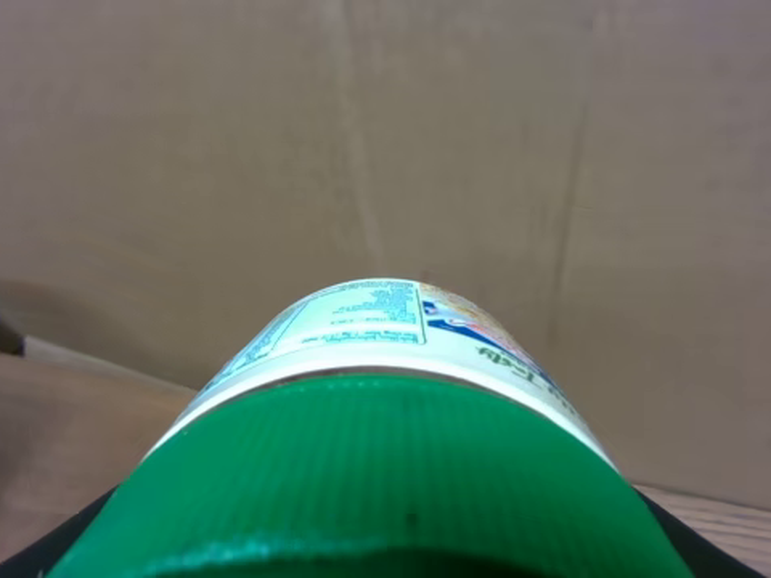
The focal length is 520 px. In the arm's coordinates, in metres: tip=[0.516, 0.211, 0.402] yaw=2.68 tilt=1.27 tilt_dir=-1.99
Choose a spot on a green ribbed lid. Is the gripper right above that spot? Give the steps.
Green ribbed lid: at (375, 474)
Where the gripper would land: (381, 478)
Gap right in the image ~ 0.004 m
Gap up in the image ~ -0.019 m
Image right, in the arm's axes = (cos(yaw), sin(yaw)) = (cos(2.68), sin(2.68)) = (-0.895, 0.445)
Image up, in the arm's axes = (-sin(yaw), cos(yaw)) = (-0.445, -0.895)
Move = gap right * image right + gap up * image up = 0.004 * (-0.895, 0.445) + (-0.019) * (-0.445, -0.895) = (0.005, 0.019) m
Goal = tip + move = (0.516, 0.211) + (0.005, 0.019) = (0.521, 0.230) m
Length of the move = sqrt(0.005**2 + 0.019**2) = 0.01965 m
Lined up (within 0.02 m)? 0.01965 < 0.02, so yes
